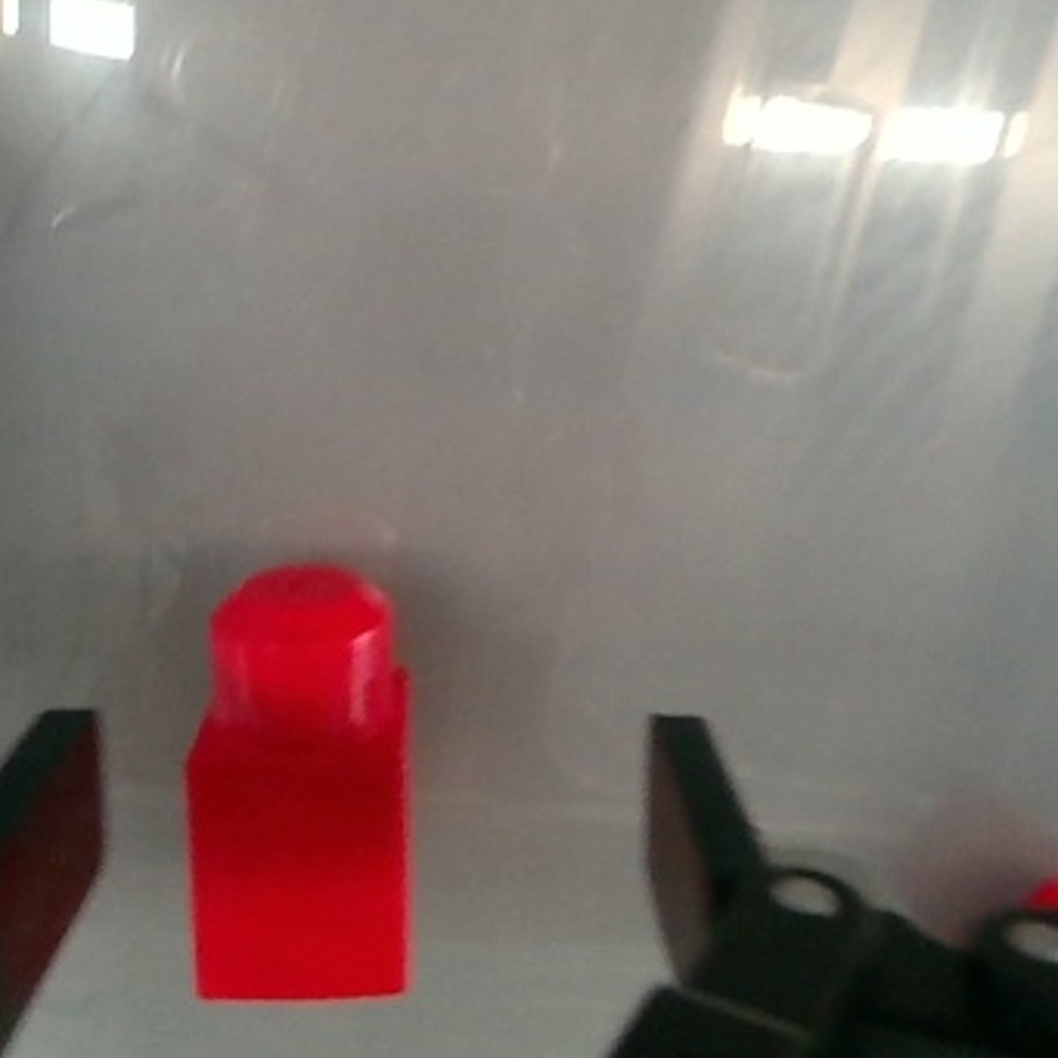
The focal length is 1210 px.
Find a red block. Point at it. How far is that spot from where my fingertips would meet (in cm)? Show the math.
Where the fingertips would meet: pixel (371, 809), depth ~ 16.4 cm
Red block: pixel (299, 823), depth ~ 16.3 cm
Forward = object depth - fingertip depth = 16.3 - 16.4 = -0.1 cm
Right of the fingertips ~ -1.0 cm
Down from the fingertips ~ 0.2 cm
Straight-line distance = sqrt(forward**2 + right**2 + down**2) = sqrt((-0.1)**2 + (-1.0)**2 + 0.2**2) = 1.0 cm
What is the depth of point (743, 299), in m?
0.189
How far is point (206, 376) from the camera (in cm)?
19.0
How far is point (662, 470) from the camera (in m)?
0.194
